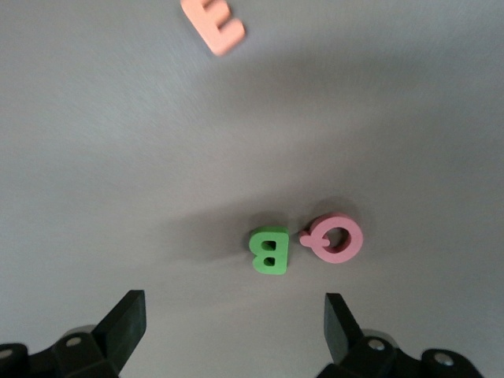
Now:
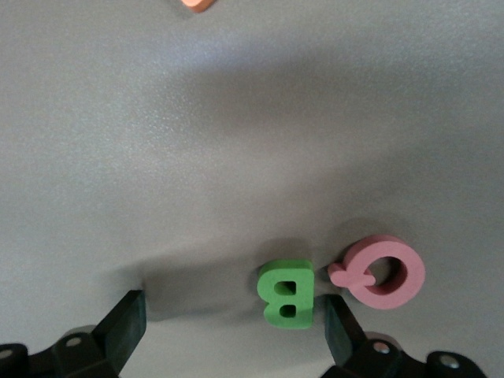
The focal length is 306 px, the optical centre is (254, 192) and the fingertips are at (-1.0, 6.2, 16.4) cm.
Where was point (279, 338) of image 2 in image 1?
[261, 279]
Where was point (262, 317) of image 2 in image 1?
[251, 265]
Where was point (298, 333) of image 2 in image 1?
[275, 277]
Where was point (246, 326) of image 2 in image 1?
[239, 271]
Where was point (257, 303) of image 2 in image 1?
[248, 255]
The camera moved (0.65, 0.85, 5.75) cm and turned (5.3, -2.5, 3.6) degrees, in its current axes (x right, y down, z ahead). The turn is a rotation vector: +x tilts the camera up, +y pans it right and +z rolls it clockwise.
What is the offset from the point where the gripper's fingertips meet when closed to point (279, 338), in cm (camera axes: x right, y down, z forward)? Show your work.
Same point in image 1: (261, 279)
Lens distortion: small
With the camera's turn undone = (261, 279) rotated by (-5.3, 2.5, -3.6) degrees = (281, 310)
Disparity in y = 310 - 338 = -28 px
Pixels from centre = 310 - 192 = 118 px
Depth = (focal length * move down - pixels from centre * move ahead) / disparity = (306 * 0.85 - 118 * 5.75) / (-28) = (260.1 - 678.5) / (-28) = -418.4 / (-28) = 14.9 cm
Right of the camera = (x - centre x) * depth / focal length = (279 - 254) * 14.9 / 306 = 1.2 cm
Down from the camera = (y - centre y) * depth / focal length = (338 - 192) * 14.9 / 306 = 7.1 cm
From the fingertips = (right, down, depth) - fingertips = (1.2, 7.1, 14.9) - (-1.0, 6.2, 16.4) = (2.2, 0.9, -1.5) cm
If I closed now, would that point be between the fingertips? maybe
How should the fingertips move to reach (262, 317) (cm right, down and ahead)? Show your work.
Same point in image 1: (251, 265)
Lens distortion: small
With the camera's turn undone = (251, 265) rotated by (-5.3, 2.5, -3.6) degrees = (270, 295)
Disparity in y = 295 - 317 = -22 px
Pixels from centre = 295 - 192 = 103 px
Depth = (focal length * move down - pixels from centre * move ahead) / disparity = (306 * 0.85 - 103 * 5.75) / (-22) = (260.1 - 592.25) / (-22) = -332.15 / (-22) = 15.1 cm
Right of the camera = (x - centre x) * depth / focal length = (262 - 254) * 15.1 / 306 = 0.4 cm
Down from the camera = (y - centre y) * depth / focal length = (317 - 192) * 15.1 / 306 = 6.2 cm
From the fingertips = (right, down, depth) - fingertips = (0.4, 6.2, 15.1) - (-1.0, 6.2, 16.4) = (1.4, 0.0, -1.3) cm
If I closed now, would that point be between the fingertips? yes
